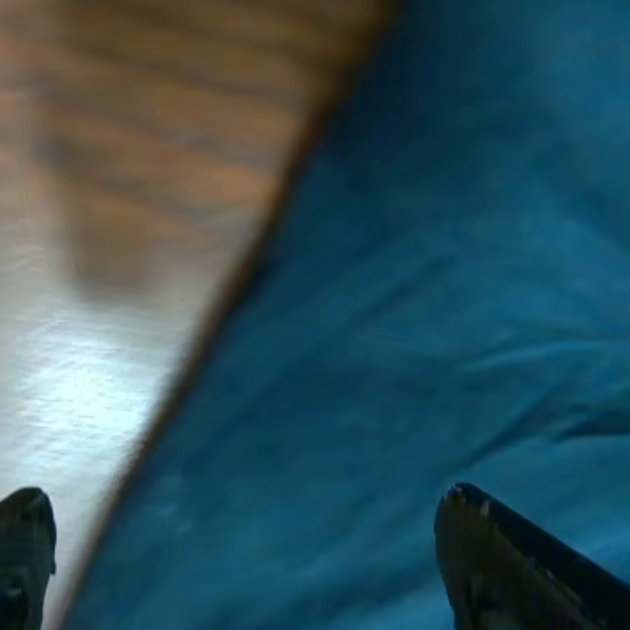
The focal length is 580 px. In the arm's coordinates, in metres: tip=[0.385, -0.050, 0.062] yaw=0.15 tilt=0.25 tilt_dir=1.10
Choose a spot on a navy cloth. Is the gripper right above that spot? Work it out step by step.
Navy cloth: at (515, 328)
Going straight down, the gripper lands at: (207, 365)
Gap right in the picture ≈ 0.093 m
Gap up in the picture ≈ 0.009 m
Picture right, in the arm's axes = (cos(yaw), sin(yaw)) = (cos(0.15), sin(0.15)) = (0.989, 0.149)
Picture up, in the arm's axes = (-sin(yaw), cos(yaw)) = (-0.149, 0.989)
Move = gap right × picture right + gap up × picture up = 0.093 × (0.989, 0.149) + 0.009 × (-0.149, 0.989) = (0.091, 0.023) m
New position = tip + move = (0.385, -0.050) + (0.091, 0.023) = (0.476, -0.027) m
Distance to move = √(0.091² + 0.023²) = 0.094 m
Lined up (within 0.02 m)? 0.094 ≥ 0.02, so no
